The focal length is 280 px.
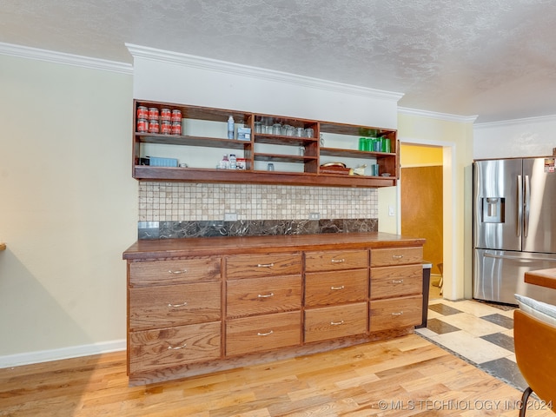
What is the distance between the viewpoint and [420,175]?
5184 millimetres

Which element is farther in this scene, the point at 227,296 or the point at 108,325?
the point at 108,325

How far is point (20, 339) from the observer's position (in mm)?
2223

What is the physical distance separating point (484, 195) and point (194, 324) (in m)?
3.78

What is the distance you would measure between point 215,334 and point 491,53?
3002 millimetres

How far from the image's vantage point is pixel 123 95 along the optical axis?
8.05 ft

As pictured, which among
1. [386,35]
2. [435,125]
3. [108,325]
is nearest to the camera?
[386,35]

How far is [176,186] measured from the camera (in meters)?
2.54

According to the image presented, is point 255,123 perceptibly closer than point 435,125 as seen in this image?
Yes

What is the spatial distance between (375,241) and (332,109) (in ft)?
4.64

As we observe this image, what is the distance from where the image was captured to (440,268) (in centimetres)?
434

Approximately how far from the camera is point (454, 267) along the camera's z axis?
3.79m

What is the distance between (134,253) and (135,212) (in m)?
0.75

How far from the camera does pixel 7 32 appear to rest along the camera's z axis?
79.1 inches

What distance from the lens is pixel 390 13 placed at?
1.78 metres

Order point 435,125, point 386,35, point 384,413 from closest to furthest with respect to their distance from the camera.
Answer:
point 384,413 → point 386,35 → point 435,125

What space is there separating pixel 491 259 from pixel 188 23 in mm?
4191

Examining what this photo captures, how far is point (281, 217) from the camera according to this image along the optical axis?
9.41ft

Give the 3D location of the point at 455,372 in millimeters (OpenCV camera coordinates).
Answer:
(1341, 1236, 2125)

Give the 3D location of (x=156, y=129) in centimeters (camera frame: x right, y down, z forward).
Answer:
(-96, -63, 224)

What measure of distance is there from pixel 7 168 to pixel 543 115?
597 centimetres

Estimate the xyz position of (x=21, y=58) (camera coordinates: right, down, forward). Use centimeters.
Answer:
(-202, -118, 222)

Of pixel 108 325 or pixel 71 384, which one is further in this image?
pixel 108 325
